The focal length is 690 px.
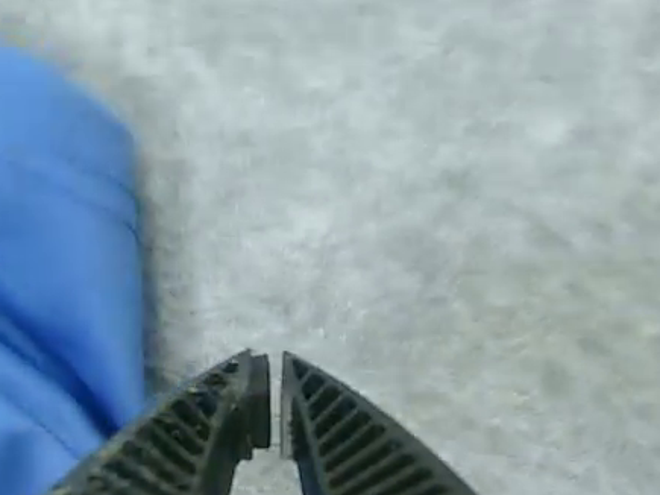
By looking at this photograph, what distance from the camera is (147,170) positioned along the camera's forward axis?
0.504ft

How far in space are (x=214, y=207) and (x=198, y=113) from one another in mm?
21

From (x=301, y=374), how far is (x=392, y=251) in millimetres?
44

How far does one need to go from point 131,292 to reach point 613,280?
109mm

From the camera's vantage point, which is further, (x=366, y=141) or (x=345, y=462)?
(x=366, y=141)

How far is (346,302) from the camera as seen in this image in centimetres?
16.0

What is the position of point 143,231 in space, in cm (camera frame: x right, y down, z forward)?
(-4.3, -0.4, 15.6)

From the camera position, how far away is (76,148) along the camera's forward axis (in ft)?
0.48

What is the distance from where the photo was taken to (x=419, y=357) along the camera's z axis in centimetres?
16.3

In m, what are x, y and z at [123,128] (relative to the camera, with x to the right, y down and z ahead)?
(-0.045, -0.026, 0.151)

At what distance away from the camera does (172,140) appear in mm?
153

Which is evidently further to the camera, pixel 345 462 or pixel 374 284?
pixel 374 284

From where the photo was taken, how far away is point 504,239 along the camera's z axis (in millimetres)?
158

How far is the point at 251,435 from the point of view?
0.12 meters

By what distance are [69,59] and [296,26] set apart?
0.162 feet

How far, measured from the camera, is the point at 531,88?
0.15 meters

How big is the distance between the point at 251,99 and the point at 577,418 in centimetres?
10.7

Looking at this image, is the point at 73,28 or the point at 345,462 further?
the point at 73,28

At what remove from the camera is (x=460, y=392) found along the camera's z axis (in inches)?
6.47

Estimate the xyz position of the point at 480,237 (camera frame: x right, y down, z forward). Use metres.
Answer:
(0.034, -0.002, 0.158)
